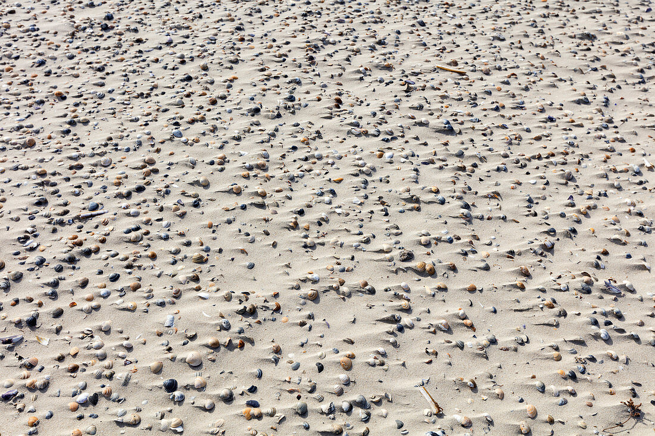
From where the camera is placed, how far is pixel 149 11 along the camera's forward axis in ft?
20.1

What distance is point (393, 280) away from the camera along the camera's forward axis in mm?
3211

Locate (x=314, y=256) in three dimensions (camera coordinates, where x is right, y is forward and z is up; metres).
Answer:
(-0.11, 3.35, -0.33)

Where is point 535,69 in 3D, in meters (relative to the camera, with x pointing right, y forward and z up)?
(2.84, 5.35, 2.04)

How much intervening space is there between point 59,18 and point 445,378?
23.9 feet

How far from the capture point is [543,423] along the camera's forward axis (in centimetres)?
251

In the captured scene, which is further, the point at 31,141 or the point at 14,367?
the point at 31,141

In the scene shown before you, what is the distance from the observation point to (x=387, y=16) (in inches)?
242

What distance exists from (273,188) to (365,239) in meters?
1.06

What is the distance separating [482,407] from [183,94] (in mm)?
4479

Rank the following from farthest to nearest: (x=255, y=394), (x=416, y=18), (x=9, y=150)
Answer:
(x=416, y=18) > (x=9, y=150) > (x=255, y=394)

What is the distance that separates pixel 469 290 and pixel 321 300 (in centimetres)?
120

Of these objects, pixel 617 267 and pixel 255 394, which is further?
pixel 617 267

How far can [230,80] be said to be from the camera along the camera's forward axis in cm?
493

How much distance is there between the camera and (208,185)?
385cm

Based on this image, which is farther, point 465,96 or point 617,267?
point 465,96

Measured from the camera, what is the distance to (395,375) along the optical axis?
270 cm

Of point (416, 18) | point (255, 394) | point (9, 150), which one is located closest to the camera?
point (255, 394)

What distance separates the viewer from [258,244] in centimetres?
341

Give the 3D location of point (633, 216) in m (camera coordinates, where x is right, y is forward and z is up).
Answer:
(2.94, 3.75, 0.01)

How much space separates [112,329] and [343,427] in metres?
1.80

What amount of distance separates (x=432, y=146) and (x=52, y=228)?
3.82m

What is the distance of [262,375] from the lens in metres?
2.66
